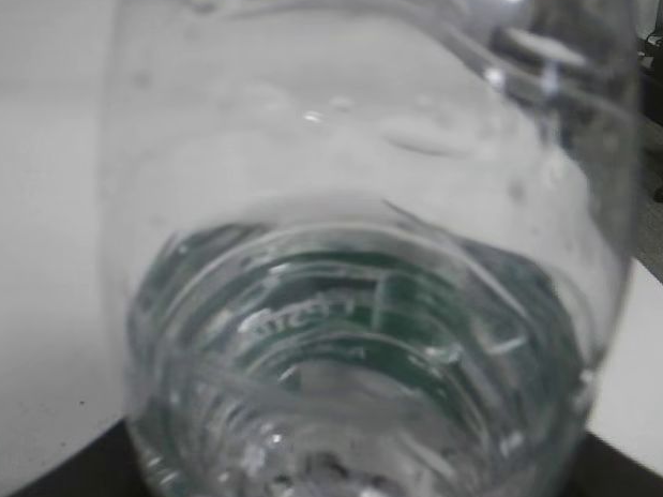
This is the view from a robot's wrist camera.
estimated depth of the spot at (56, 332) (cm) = 17.4
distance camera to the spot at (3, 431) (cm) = 14.9
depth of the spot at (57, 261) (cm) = 19.5
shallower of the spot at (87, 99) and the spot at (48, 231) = spot at (48, 231)
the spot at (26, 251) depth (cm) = 19.6
